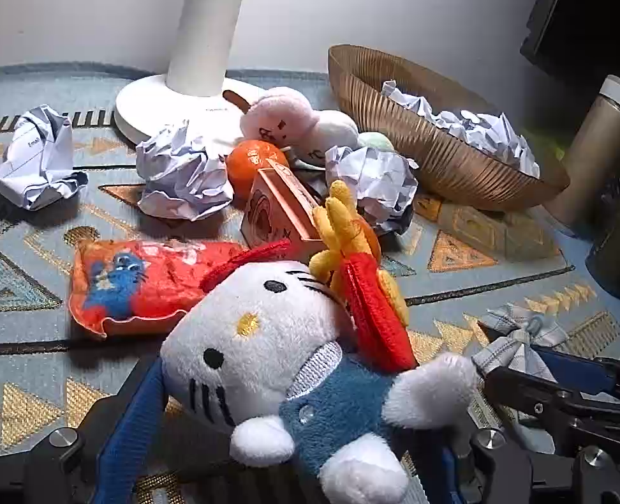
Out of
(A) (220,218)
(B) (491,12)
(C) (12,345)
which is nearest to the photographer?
(C) (12,345)

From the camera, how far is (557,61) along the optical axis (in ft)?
1.266

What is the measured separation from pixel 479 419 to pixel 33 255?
23.6 centimetres

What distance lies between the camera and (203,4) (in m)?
0.251

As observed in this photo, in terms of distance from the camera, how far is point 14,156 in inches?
6.37

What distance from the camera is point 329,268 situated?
109mm

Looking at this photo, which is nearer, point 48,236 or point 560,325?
point 48,236

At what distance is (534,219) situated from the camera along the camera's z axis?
404mm

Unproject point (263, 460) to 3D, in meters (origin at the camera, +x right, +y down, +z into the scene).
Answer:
(-0.010, 0.047, 0.079)

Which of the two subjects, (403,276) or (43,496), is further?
(403,276)

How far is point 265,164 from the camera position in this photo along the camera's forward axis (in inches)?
8.88

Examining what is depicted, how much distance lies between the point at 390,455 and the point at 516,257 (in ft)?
0.966

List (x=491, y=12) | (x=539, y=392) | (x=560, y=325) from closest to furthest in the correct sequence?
1. (x=539, y=392)
2. (x=560, y=325)
3. (x=491, y=12)

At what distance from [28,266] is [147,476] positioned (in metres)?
0.113

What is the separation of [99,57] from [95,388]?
1.073ft

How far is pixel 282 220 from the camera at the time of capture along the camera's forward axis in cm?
17.7

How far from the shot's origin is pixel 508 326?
0.223m

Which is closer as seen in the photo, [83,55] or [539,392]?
[539,392]

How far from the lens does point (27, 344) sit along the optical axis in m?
0.125

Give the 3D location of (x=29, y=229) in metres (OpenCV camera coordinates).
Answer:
(-0.145, -0.013, 0.166)

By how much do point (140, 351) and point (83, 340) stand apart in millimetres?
25

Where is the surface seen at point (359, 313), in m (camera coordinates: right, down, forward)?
(0.012, 0.015, 0.093)

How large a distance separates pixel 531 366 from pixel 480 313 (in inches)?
2.17
